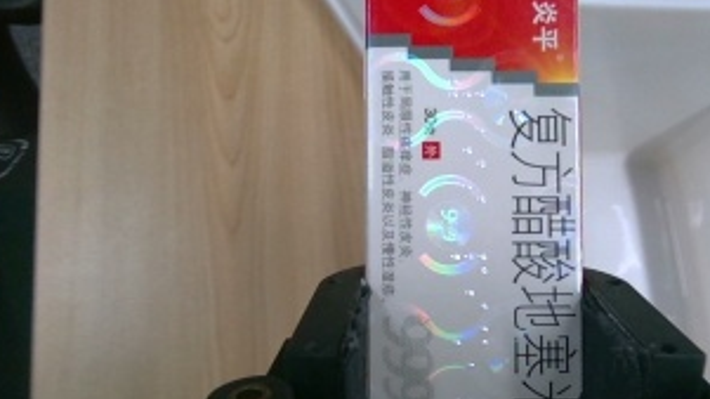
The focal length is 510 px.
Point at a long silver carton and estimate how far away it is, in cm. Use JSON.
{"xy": [475, 173], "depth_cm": 9.3}
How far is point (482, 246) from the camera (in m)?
0.093
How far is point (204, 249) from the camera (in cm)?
27.3
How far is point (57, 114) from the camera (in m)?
0.276
